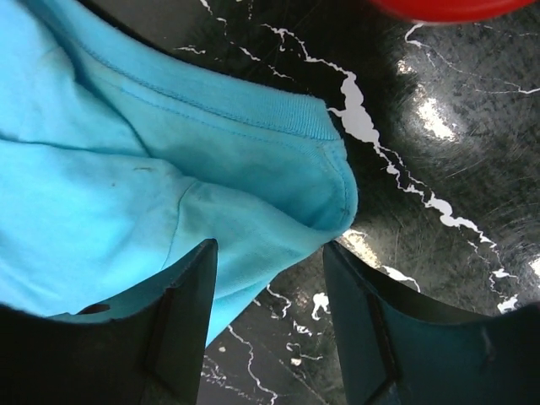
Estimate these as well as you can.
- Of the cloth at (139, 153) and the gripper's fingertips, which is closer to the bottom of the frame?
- The gripper's fingertips.
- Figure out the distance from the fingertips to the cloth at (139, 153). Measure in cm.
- 7.4 cm.
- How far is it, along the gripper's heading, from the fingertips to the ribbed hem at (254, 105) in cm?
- 3.5 cm.
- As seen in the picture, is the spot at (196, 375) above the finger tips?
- No.
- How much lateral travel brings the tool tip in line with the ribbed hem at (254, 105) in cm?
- 0.6 cm to the left.
